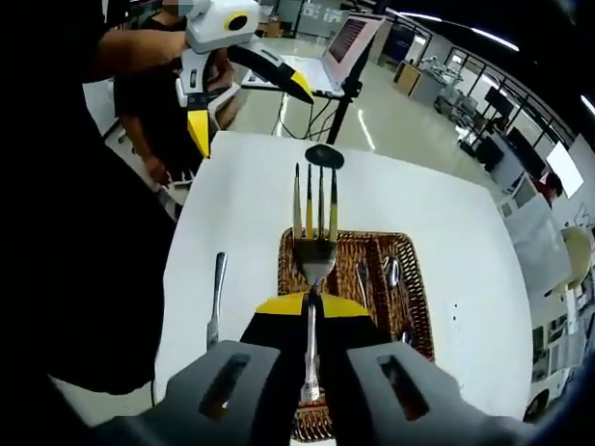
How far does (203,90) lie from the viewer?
6.32 inches

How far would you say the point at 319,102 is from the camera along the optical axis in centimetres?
252.0

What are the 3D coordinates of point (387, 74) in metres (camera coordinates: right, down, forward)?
(2.667, -4.435, 4.501)

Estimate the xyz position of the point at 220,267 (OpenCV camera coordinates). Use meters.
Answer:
(-0.132, 0.077, 0.327)

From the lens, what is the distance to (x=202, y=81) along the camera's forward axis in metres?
0.16

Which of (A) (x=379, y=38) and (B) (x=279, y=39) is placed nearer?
(A) (x=379, y=38)

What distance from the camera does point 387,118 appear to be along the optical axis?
8.788 ft

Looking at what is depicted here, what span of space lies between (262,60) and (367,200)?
380mm

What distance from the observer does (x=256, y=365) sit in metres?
0.05

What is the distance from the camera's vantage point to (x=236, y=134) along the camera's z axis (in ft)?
1.69

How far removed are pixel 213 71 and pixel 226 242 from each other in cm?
28.0

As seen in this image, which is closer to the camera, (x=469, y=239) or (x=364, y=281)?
(x=364, y=281)

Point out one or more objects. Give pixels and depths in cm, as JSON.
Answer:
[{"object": "stand", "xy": [339, 116], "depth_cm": 66.6}]

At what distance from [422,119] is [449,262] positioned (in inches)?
157.41

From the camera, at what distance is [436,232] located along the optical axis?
17.99 inches

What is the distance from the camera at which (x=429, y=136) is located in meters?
2.73

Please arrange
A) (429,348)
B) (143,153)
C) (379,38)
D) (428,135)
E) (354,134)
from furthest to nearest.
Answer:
(379,38) → (428,135) → (354,134) → (143,153) → (429,348)

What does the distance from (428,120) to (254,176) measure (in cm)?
434.9
